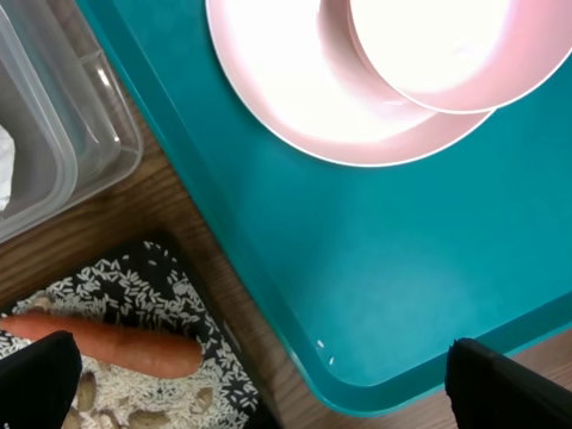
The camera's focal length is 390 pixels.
From the camera's view, to sweep the orange carrot away from the gripper, do you sweep to the right?
No
Starting at the middle of the photo, does the path to the orange carrot head away from or towards the right border?
Away from
